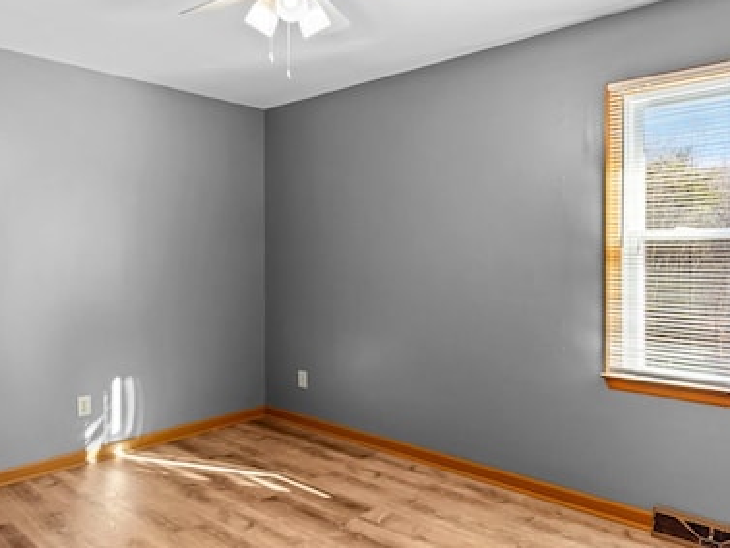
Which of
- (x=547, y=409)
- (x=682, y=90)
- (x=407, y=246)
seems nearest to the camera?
(x=682, y=90)

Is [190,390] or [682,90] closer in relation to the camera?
[682,90]

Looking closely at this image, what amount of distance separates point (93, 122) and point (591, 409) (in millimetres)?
3327

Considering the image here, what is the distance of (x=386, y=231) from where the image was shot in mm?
3826

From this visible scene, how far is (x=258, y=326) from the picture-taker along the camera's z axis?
4609mm

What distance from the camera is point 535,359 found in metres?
3.14

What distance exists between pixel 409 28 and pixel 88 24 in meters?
1.64

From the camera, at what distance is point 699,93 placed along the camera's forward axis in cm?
260

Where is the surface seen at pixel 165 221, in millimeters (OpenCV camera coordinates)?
(-1384, -363, 3979)

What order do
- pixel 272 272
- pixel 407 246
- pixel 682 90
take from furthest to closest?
pixel 272 272
pixel 407 246
pixel 682 90

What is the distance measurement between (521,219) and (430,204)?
2.03ft

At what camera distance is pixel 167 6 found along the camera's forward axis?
2.70m

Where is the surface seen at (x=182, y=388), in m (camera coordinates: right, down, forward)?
(-1.30, 0.81, 4.10)

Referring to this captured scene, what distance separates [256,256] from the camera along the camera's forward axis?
15.1ft

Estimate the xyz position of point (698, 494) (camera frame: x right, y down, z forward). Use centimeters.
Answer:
(146, 97, 262)

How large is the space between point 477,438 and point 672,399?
1.09 meters

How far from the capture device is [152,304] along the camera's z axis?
3.93 m

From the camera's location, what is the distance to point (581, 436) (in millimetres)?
2976

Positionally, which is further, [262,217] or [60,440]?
[262,217]

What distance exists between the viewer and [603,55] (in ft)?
9.42

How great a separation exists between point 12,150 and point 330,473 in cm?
262

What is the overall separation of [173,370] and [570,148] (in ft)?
9.61

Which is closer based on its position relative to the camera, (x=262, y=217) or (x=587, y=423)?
(x=587, y=423)
